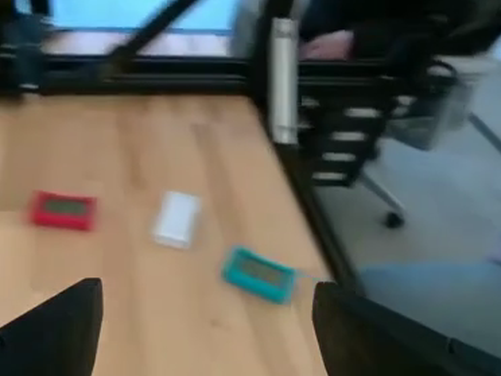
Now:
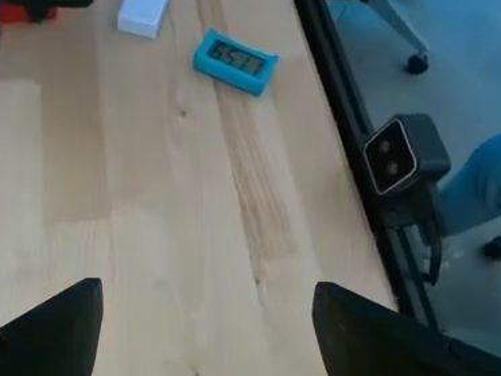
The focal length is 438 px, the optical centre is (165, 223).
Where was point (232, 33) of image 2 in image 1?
[253, 247]
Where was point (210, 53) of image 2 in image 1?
[237, 267]
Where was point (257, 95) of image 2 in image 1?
[280, 302]
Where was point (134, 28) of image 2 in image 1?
[166, 241]
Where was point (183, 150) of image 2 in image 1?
[219, 361]
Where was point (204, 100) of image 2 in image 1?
[233, 310]
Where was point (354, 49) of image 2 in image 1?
[336, 206]
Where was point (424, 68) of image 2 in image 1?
[401, 223]
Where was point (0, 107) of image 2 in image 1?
hidden
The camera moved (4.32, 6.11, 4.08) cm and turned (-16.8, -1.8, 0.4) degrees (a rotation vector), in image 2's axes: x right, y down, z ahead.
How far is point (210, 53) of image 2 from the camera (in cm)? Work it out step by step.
Match in image 1: (237, 267)
Lens distortion: small
With the camera's turn undone = (237, 267) rotated by (16.8, 1.8, -0.4) degrees = (252, 137)
Shift in y = 137 - 53 = 84 px
Pixels from centre = 137 - 223 = -86 px
Depth = (focal length * move down - pixels from centre * move ahead) / shift = (438 * 6.11 - (-86) * 4.08) / 84 = (2676.18 - (-350.88)) / 84 = 3027.06 / 84 = 36.0 cm
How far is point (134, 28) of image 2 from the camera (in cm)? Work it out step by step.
Match in image 1: (166, 241)
Lens distortion: small
With the camera's turn undone = (166, 241) rotated by (16.8, 1.8, -0.4) degrees = (180, 110)
Shift in y = 110 - 28 = 82 px
Pixels from centre = 110 - 223 = -113 px
Depth = (focal length * move down - pixels from centre * move ahead) / shift = (438 * 6.11 - (-113) * 4.08) / 82 = (2676.18 - (-461.04)) / 82 = 3137.22 / 82 = 38.3 cm
